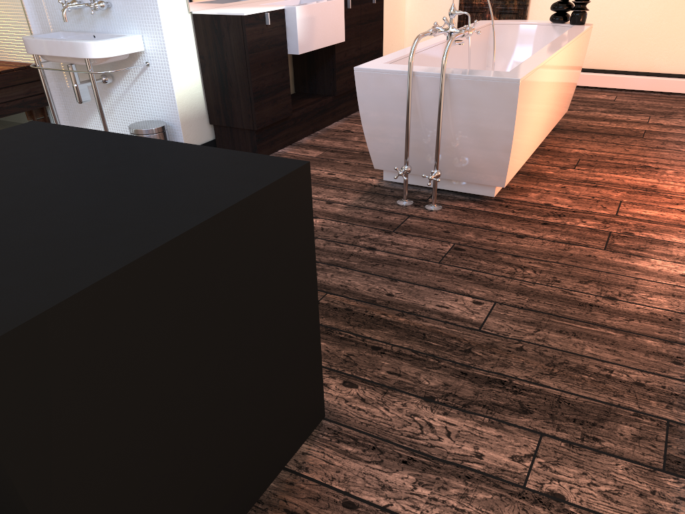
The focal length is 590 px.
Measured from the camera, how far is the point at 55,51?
3.27 metres

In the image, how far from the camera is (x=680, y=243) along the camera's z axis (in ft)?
8.61

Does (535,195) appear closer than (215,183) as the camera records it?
No

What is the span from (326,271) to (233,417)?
4.15 feet

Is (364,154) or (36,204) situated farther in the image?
(364,154)

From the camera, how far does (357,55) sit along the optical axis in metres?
4.57

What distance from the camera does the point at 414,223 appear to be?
286 cm

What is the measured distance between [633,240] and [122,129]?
3062 mm

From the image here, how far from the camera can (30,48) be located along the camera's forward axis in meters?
3.35

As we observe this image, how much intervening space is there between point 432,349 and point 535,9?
15.4 feet

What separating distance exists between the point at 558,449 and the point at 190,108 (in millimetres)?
2939

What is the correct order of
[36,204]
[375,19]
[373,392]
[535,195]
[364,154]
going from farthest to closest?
1. [375,19]
2. [364,154]
3. [535,195]
4. [373,392]
5. [36,204]

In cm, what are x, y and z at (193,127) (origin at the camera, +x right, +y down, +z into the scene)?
(-92, -95, 368)

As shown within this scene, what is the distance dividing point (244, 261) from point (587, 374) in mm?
1240

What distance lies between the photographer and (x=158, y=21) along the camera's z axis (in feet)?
10.8

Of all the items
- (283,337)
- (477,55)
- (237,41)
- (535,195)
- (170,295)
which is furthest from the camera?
(477,55)

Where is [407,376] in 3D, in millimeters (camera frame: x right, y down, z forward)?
(205, 301, 1866)

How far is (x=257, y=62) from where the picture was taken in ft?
11.4

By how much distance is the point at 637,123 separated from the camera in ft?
14.2

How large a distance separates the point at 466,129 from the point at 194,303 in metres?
2.13

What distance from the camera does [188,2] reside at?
340 centimetres

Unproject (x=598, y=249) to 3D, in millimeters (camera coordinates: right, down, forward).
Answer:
(1118, -137, 2590)

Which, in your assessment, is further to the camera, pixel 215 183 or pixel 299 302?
pixel 299 302
